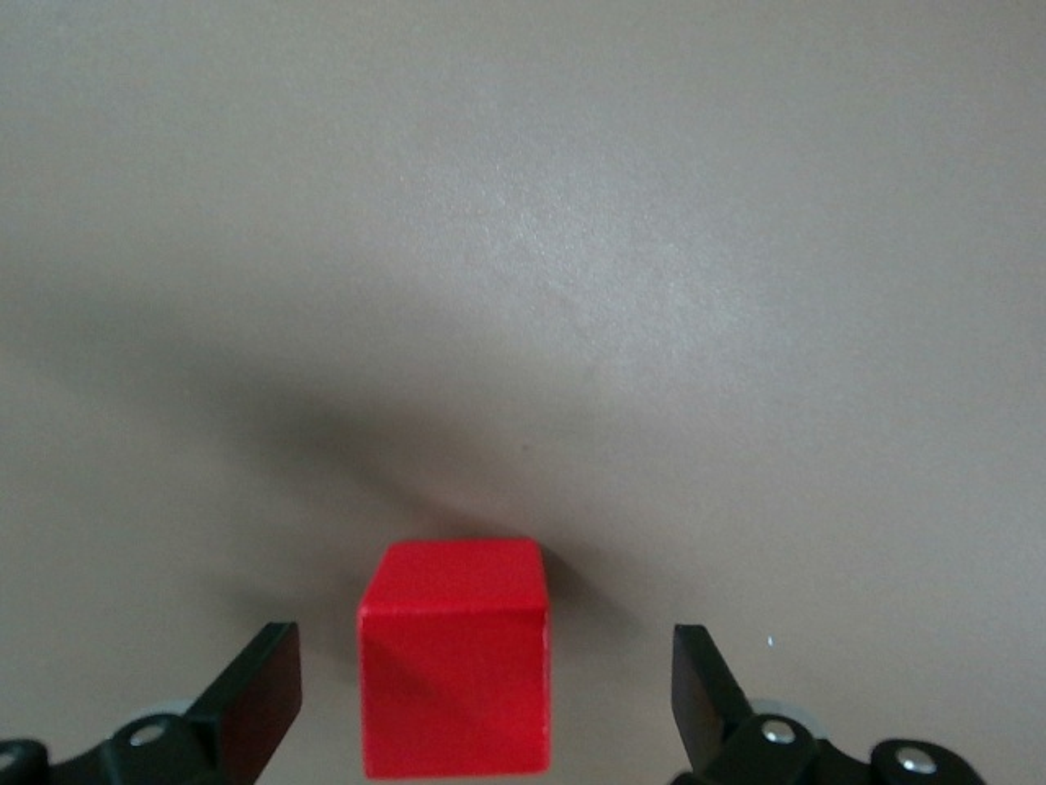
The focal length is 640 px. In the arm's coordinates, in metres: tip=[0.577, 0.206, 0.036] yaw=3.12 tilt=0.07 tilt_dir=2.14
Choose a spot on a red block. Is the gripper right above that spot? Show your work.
Red block: at (453, 659)
Where the gripper would land: (488, 639)
Error right in the picture ≈ -0.007 m
Error up in the picture ≈ 0.003 m
Picture right, in the arm's axes = (cos(yaw), sin(yaw)) = (cos(3.12), sin(3.12)) = (-1.000, 0.022)
Picture up, in the arm's axes = (-sin(yaw), cos(yaw)) = (-0.022, -1.000)
Move = error right × picture right + error up × picture up = -0.007 × (-1.000, 0.022) + 0.003 × (-0.022, -1.000) = (0.007, -0.003) m
Goal = tip + move = (0.577, 0.206) + (0.007, -0.003) = (0.584, 0.203) m
Length of the move = √(0.007² + (-0.003)²) = 0.008 m
Lined up (within 0.02 m)? 0.008 < 0.02, so yes
